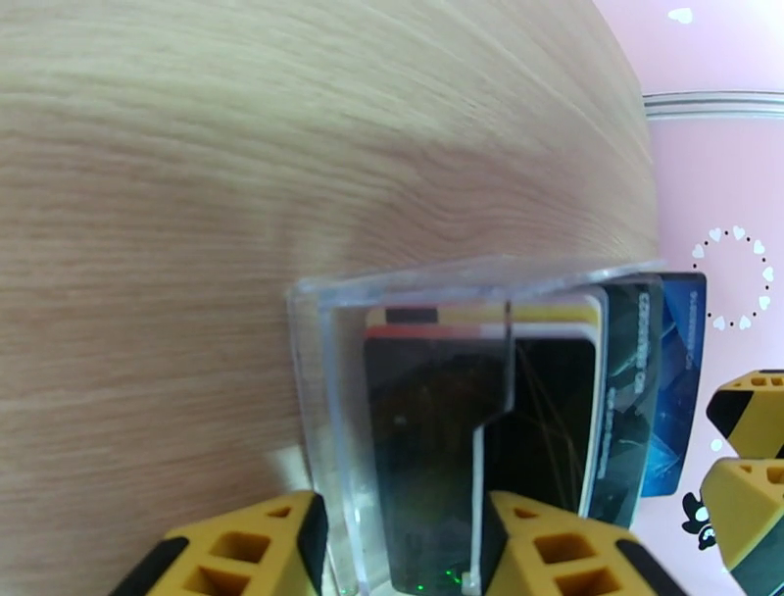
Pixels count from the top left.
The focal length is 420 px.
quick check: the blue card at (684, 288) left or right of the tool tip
Right.

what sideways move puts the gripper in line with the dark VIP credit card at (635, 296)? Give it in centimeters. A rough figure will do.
6 cm to the right.

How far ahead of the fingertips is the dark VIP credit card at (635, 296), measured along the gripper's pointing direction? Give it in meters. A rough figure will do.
Around 0.02 m.

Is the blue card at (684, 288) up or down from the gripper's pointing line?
Up.

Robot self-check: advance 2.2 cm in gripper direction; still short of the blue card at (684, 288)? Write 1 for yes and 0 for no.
1

